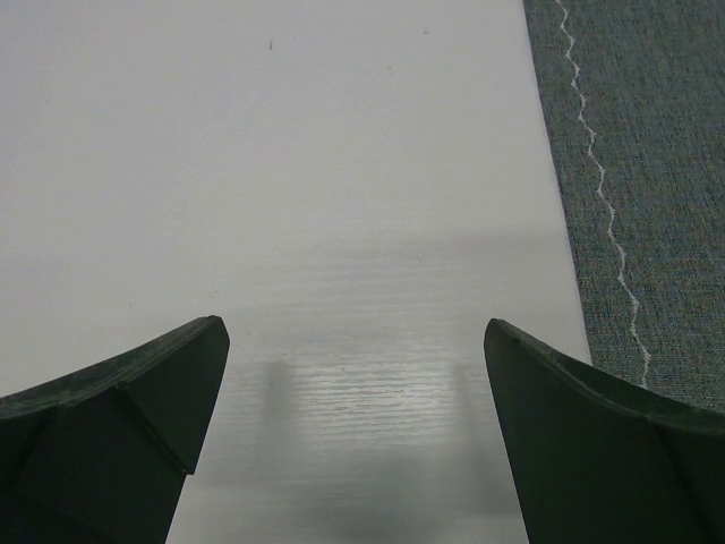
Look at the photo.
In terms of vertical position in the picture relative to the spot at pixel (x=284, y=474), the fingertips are further up.
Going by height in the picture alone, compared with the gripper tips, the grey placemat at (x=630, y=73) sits higher.
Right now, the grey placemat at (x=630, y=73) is 0.216 m from the gripper tips.
